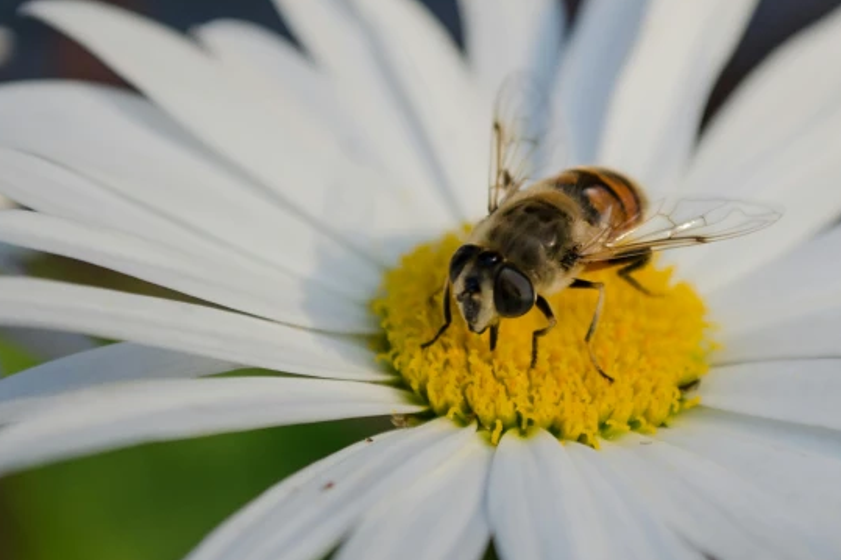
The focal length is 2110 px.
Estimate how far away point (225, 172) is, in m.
0.138
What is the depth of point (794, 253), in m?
0.144
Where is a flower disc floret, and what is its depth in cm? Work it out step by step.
Position in the image: (564, 365)
Edge pixels: (386, 340), (704, 365)
Apparent size = √((704 - 386)² + (365 - 340)²) = 319 px
True size ≈ 1.9 cm
Distance = focal length × true size / apparent size = 2110 × 1.9 / 319 = 12.6 cm
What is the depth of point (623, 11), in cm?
15.4
